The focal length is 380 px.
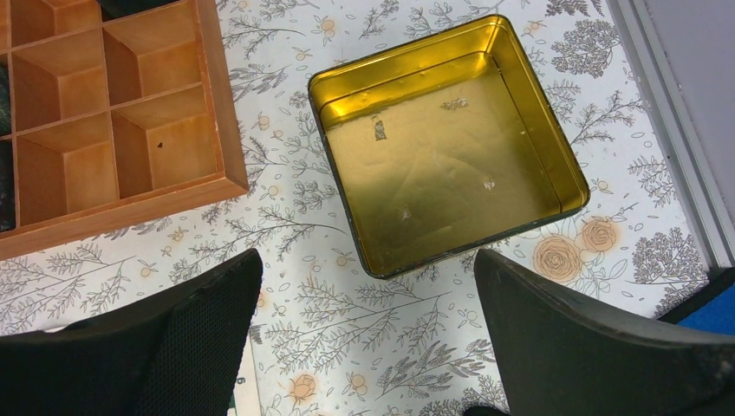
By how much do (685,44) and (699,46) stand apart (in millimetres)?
12

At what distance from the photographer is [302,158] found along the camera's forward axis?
34.1 cm

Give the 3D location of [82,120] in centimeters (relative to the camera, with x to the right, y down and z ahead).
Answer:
(-24.8, -7.9, 31.8)

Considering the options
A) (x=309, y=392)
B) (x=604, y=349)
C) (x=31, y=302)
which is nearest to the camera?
(x=604, y=349)

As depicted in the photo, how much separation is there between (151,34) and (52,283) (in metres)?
0.246

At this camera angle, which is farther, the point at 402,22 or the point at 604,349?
the point at 402,22

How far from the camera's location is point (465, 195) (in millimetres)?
319

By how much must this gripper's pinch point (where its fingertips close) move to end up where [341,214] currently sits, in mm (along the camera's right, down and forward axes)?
(-25, -16, 178)

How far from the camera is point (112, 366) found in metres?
0.064

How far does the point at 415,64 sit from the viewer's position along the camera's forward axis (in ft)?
1.078

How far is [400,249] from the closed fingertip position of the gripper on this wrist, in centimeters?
16.7

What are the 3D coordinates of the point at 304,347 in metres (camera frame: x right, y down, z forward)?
(-0.055, 0.112, 0.308)

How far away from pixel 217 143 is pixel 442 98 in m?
0.197

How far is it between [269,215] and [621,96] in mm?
330

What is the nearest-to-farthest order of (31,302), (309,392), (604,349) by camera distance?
(604,349) < (309,392) < (31,302)

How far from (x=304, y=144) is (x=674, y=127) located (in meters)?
0.340

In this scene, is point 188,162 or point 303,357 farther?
point 188,162

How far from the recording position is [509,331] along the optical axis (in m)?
0.115

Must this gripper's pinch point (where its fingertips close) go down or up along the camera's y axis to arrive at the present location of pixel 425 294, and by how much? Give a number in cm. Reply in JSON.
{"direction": "down", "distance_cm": 4.9}

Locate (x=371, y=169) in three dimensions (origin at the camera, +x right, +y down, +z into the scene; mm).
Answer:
(0, -38, 330)

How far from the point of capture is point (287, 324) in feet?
1.025

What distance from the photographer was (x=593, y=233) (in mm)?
309

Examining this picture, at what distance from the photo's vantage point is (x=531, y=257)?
1.012ft

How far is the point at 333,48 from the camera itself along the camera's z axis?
361mm

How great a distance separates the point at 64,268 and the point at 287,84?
0.865ft

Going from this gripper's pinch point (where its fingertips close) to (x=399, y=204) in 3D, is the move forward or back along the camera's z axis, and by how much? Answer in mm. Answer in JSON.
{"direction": "forward", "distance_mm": 172}

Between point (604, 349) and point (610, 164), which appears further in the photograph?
point (610, 164)
